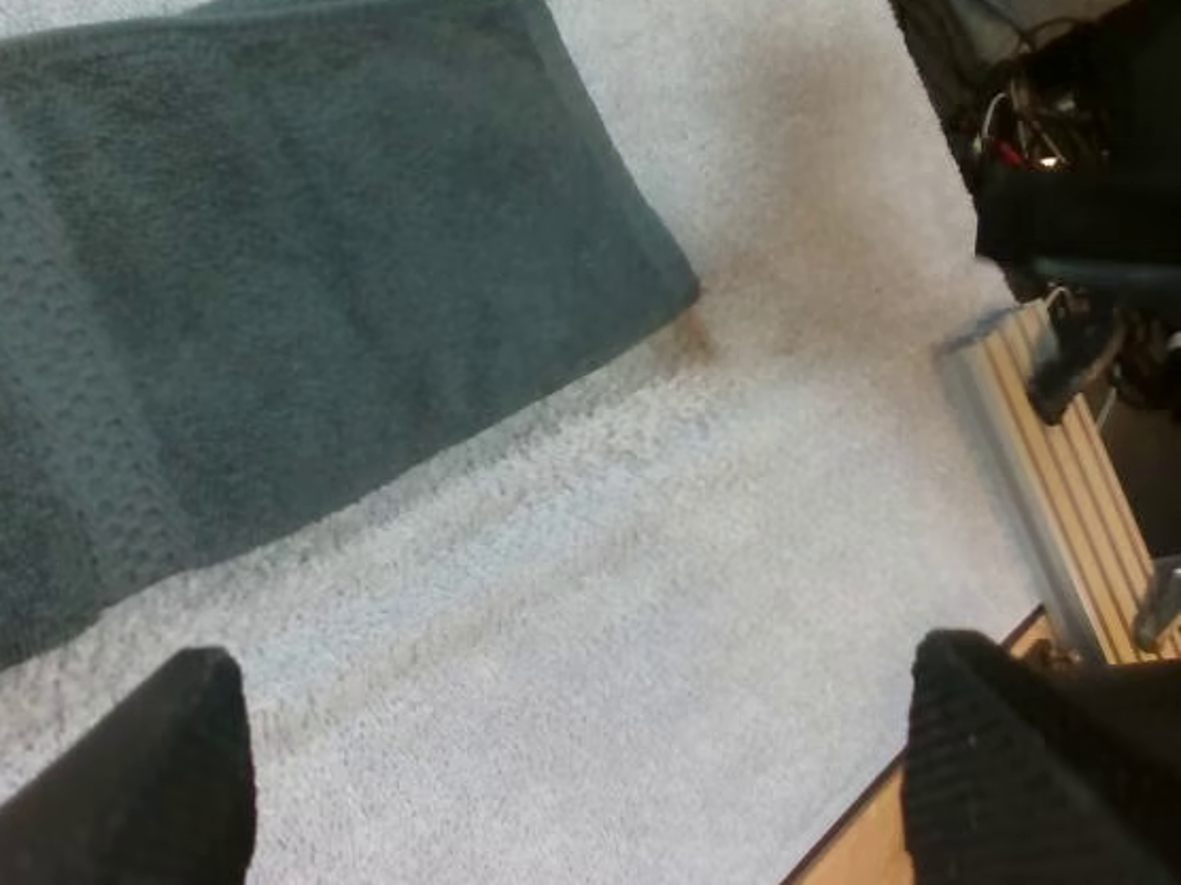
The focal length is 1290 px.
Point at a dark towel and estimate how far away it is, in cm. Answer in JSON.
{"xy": [173, 279], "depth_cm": 36.1}
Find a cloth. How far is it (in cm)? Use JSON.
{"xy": [602, 650], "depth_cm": 42.6}
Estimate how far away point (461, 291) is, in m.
0.430
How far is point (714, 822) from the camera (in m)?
0.436
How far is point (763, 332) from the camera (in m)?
0.535
